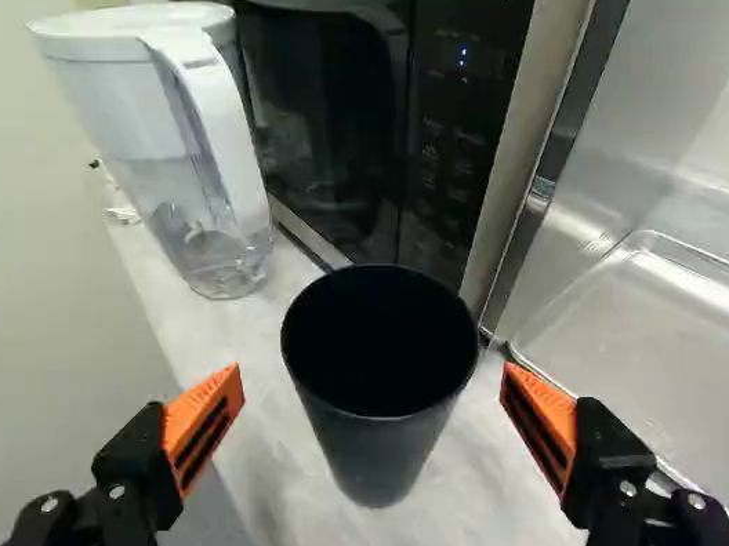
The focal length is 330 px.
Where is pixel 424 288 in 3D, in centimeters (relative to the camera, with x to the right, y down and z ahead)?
(3.2, 0.9, 17.4)

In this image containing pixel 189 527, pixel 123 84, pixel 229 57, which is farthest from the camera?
pixel 189 527

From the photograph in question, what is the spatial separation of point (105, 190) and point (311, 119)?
18.11 inches

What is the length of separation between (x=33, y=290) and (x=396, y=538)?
0.713 m

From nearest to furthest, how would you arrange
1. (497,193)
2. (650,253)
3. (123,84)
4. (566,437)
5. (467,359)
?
(566,437), (467,359), (497,193), (123,84), (650,253)

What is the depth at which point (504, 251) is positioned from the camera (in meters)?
0.189

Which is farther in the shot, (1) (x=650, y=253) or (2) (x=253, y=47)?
(1) (x=650, y=253)

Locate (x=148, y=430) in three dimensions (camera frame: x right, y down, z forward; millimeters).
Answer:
(-77, 57, 114)

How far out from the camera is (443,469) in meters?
0.246

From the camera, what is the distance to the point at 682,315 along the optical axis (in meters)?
0.350

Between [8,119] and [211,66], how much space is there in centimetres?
46.4

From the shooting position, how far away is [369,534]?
21.8 cm

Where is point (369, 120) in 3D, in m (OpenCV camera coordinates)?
(0.004, -0.105, 0.236)

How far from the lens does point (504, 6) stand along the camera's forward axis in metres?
0.135

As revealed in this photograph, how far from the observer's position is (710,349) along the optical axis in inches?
12.34

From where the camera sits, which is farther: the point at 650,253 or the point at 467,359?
the point at 650,253

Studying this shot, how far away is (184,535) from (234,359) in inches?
32.95

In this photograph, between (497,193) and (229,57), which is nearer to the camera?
(497,193)

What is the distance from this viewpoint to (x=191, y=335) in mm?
358

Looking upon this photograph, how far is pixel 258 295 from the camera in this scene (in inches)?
15.67

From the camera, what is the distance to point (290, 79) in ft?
0.973

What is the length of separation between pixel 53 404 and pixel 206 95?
85.6 centimetres

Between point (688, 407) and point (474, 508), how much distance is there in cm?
21.6
